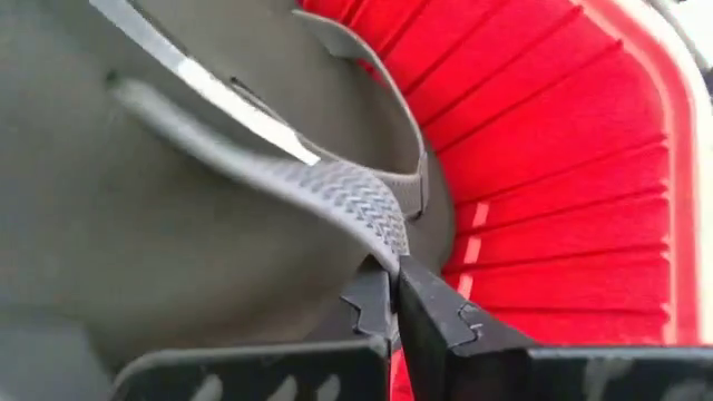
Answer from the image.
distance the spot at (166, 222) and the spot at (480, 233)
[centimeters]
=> About 21.8 cm, straight-line.
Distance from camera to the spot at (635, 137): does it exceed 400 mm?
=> no
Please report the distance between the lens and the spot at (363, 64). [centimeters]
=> Looks like 25.6 cm.
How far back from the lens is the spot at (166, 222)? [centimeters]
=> Depth: 16.4 cm.
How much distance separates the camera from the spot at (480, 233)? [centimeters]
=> Looks like 28.2 cm.
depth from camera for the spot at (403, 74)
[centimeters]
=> Approximately 25.2 cm.
